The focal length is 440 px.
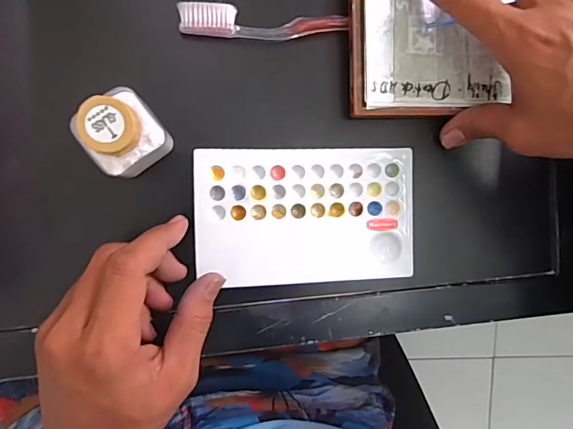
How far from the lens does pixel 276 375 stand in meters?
0.442

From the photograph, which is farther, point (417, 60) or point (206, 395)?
point (206, 395)

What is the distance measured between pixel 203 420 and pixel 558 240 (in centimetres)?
34.6

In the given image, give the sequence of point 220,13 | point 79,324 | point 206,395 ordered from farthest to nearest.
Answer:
point 206,395
point 220,13
point 79,324

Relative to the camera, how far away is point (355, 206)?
12.45 inches

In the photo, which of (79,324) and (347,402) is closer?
(79,324)

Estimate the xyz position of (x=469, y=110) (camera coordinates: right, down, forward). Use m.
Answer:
(0.131, -0.074, 0.311)

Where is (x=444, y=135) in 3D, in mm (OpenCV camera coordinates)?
(116, -58, 321)

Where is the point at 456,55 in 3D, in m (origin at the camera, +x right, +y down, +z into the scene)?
(0.120, -0.113, 0.309)

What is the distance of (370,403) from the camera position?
47.8 centimetres

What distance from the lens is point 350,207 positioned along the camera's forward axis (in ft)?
1.035

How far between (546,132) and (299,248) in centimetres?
17.0

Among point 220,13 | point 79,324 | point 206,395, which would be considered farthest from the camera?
point 206,395

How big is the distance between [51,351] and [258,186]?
0.508 ft

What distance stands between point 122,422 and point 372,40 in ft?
0.920

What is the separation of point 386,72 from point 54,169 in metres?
0.264

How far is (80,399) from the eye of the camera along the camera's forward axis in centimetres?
24.3

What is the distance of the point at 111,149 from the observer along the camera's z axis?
0.235m

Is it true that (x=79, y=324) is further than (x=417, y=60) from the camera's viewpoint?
No

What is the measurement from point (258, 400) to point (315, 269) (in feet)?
0.658

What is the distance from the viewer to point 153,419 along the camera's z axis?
0.264m

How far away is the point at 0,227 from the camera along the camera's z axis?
314 millimetres

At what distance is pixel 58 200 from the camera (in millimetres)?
364
